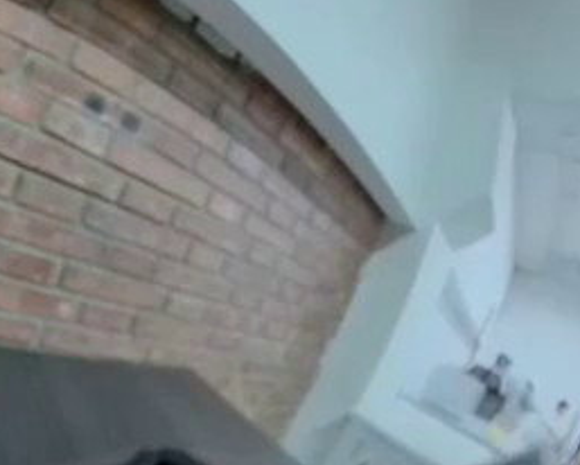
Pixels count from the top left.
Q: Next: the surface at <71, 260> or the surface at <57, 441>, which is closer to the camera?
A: The surface at <57, 441>
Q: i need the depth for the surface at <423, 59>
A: 108.0 cm
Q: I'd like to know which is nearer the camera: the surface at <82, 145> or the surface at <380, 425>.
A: The surface at <82, 145>
